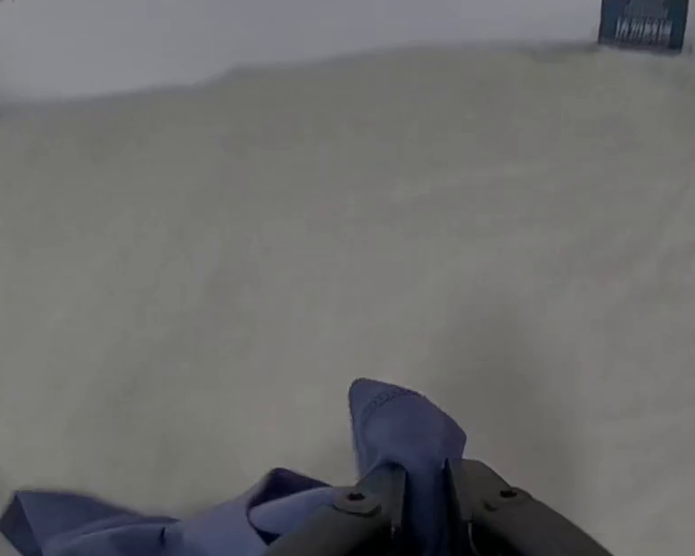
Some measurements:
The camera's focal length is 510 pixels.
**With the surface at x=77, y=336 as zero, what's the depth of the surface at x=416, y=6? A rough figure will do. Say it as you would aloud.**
Three hundred fifty millimetres.

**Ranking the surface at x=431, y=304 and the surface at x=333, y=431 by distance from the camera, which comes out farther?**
The surface at x=431, y=304.

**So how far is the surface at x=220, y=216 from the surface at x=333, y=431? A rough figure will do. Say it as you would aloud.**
Two hundred eighty-eight millimetres.

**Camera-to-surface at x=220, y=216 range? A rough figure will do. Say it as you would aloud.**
Five hundred forty-three millimetres.

